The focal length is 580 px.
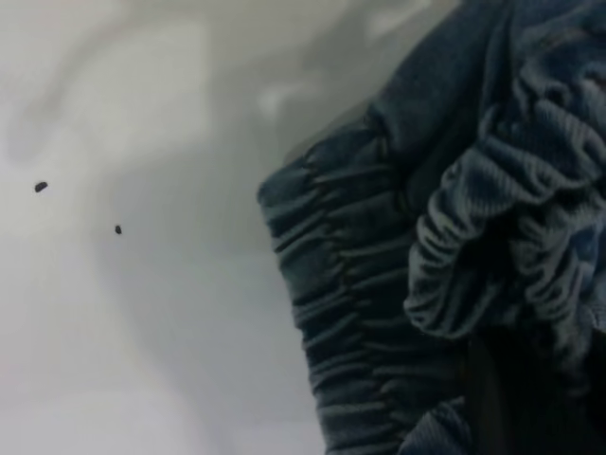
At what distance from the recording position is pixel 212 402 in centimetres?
18.2

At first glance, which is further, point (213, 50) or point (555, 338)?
point (213, 50)

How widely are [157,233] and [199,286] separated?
20 mm

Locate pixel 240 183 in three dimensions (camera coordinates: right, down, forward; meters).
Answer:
(-0.021, -0.015, 0.172)

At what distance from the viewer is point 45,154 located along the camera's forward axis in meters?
0.16

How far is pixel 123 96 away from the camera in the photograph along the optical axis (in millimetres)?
163

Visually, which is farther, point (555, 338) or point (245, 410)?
point (245, 410)

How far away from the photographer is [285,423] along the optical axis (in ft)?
0.61

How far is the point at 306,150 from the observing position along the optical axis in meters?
0.17

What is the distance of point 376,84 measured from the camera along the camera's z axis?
0.563ft

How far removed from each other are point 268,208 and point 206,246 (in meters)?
0.02

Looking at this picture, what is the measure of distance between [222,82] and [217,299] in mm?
64

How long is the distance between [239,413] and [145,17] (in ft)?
0.40

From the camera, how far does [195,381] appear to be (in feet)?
0.59

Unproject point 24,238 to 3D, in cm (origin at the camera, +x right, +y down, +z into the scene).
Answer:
(-8.1, 0.1, 16.6)

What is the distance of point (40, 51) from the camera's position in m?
0.16

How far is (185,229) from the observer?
0.17 meters

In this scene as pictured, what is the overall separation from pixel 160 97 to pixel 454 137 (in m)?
0.08

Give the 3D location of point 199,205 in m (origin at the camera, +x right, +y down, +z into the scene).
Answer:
(-0.032, -0.009, 0.171)
